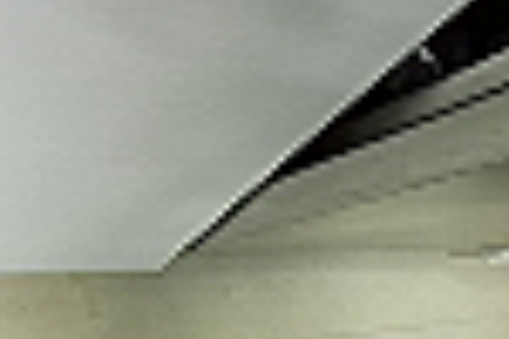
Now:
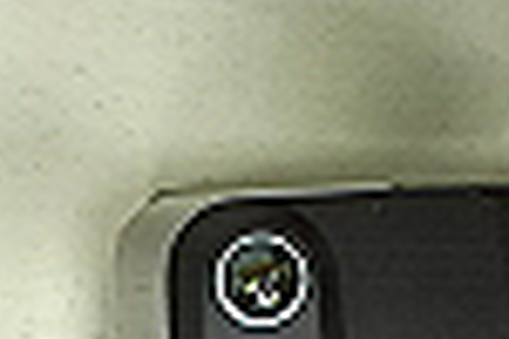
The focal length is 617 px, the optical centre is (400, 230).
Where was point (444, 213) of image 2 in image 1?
out of view
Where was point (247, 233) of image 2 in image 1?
out of view
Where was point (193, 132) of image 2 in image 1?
out of view
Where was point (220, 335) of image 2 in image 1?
out of view
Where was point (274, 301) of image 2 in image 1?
out of view
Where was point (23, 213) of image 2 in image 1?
out of view
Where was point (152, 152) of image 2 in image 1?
out of view
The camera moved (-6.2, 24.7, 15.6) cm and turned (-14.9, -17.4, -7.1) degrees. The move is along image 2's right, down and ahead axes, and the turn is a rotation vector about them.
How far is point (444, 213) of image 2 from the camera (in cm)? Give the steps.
Match in image 1: out of view, so can't triangulate
Depth ≈ 41.7 cm
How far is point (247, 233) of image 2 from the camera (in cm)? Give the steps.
Match in image 1: out of view, so can't triangulate
Depth ≈ 35.4 cm
